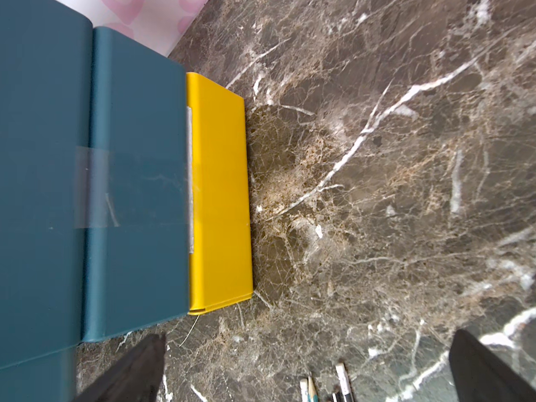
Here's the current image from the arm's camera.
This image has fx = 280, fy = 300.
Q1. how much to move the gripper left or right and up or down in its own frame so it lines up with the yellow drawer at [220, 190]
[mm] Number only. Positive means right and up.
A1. (-79, -34)

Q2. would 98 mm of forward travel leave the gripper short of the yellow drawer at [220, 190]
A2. Yep.

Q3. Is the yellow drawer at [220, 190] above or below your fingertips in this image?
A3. Above.

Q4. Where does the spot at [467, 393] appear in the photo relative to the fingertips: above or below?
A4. Below.

